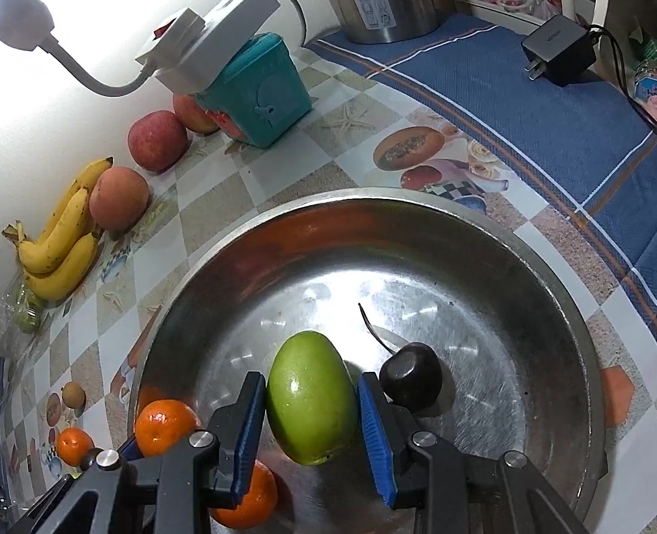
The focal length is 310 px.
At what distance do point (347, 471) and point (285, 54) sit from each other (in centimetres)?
29.0

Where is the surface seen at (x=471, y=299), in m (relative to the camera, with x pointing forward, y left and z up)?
(0.137, -0.068, -0.014)

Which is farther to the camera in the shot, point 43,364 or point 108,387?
point 43,364

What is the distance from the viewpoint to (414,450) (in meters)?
0.069

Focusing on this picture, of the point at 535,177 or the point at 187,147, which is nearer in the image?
the point at 535,177

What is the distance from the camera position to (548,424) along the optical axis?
0.093 metres

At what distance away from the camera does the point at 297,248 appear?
0.174 meters

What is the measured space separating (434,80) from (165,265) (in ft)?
0.930

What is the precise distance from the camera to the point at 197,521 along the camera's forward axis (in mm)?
42

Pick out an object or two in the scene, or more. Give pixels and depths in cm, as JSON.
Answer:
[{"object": "steel bowl", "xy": [497, 324], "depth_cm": 12.6}, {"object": "dark plum", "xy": [412, 376], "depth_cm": 11.8}, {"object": "green oblong fruit", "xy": [311, 397], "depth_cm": 10.1}]

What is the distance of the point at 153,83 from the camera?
1.020 ft

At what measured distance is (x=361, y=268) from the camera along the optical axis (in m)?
0.168

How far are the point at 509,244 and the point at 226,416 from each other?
0.124 m

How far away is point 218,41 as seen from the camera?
17.2cm

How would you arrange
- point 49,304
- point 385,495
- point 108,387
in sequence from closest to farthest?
point 385,495 < point 108,387 < point 49,304

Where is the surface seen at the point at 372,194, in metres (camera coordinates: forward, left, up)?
(0.150, -0.022, 0.036)

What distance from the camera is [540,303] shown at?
105 millimetres

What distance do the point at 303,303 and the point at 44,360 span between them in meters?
0.383
